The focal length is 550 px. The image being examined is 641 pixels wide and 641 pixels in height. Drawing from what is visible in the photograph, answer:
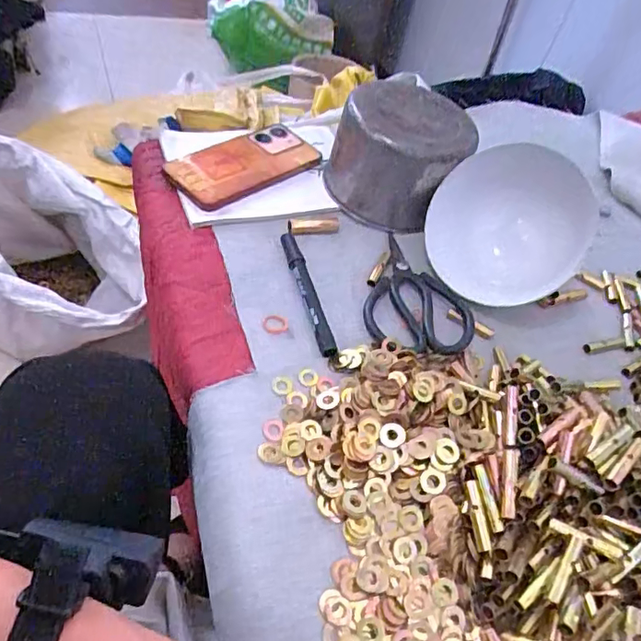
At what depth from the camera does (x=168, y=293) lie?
17.98 inches

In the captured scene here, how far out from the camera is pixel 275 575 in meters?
0.331

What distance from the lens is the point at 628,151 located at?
686 millimetres

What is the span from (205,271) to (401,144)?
20.8cm

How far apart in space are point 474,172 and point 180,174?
0.271m

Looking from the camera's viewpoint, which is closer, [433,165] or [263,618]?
[263,618]

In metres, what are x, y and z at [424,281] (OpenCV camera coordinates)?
(0.094, -0.036, 0.496)

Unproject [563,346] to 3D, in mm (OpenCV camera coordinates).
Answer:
(215, 23, 482)

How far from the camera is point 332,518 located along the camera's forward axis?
0.353 m

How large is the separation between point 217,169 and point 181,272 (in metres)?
0.125

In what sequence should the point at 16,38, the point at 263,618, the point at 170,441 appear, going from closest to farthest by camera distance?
the point at 263,618
the point at 170,441
the point at 16,38

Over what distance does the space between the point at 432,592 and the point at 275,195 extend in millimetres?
372

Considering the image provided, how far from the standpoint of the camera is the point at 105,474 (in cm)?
37.8

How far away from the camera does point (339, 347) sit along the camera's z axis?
1.431 ft

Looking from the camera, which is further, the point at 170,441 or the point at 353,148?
the point at 353,148

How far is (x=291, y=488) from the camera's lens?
36.2cm

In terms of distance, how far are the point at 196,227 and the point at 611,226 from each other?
45.0 centimetres

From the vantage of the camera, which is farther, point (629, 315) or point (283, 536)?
point (629, 315)

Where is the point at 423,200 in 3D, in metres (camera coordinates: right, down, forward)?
(0.098, -0.115, 0.521)

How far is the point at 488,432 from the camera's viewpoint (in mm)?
388

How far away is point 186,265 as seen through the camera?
0.462 metres

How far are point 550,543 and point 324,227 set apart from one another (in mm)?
326

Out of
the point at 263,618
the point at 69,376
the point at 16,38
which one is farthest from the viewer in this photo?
the point at 16,38
